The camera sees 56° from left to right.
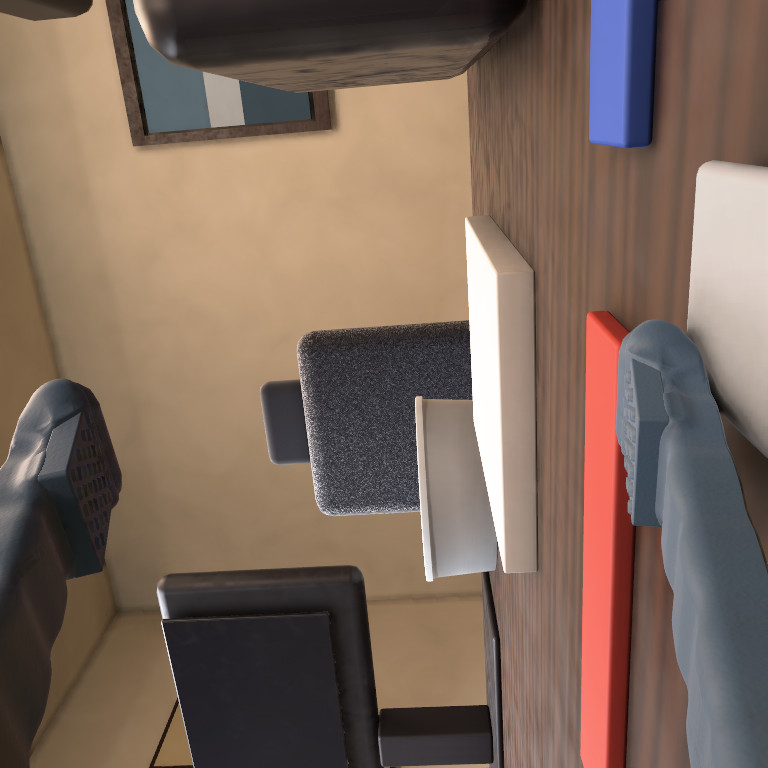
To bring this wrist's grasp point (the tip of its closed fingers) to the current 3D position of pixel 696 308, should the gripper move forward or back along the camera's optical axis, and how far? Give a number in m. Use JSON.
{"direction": "back", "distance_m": 0.020}

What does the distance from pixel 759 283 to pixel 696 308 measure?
0.030m

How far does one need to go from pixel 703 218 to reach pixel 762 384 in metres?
0.041

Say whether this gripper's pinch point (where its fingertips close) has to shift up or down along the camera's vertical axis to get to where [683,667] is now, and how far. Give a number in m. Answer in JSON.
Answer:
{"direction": "down", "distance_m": 0.036}

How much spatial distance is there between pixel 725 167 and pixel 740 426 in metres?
0.050

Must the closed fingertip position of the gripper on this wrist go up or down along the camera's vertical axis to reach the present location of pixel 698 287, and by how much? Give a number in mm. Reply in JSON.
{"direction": "up", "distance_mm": 26}

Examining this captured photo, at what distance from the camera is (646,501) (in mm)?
142

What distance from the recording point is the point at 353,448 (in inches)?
73.25

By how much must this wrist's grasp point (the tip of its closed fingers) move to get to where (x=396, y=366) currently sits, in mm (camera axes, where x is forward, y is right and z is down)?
(1603, 36, -49)

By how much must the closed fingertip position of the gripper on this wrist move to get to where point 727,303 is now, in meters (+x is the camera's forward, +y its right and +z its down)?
(-0.036, 0.072, -0.021)

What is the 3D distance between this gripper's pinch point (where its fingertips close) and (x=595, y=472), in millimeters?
133

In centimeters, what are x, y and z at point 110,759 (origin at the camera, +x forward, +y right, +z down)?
(312.9, -118.2, 162.2)

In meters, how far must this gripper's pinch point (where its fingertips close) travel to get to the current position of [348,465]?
1.716

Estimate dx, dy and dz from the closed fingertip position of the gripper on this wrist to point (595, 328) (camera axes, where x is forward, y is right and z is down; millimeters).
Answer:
(83, 82, -26)

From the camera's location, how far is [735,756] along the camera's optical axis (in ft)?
0.248

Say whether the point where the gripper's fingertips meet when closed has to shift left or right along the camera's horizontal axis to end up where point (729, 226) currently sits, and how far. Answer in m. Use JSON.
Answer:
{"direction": "right", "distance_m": 0.071}

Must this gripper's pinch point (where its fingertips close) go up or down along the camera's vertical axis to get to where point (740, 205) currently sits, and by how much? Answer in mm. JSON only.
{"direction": "up", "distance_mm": 38}

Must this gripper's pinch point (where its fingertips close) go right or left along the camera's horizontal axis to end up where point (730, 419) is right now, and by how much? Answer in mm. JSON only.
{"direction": "right", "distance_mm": 74}

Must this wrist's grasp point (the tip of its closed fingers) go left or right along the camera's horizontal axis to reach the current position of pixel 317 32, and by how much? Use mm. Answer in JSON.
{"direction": "left", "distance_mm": 30}

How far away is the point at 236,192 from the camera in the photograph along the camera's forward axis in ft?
10.814
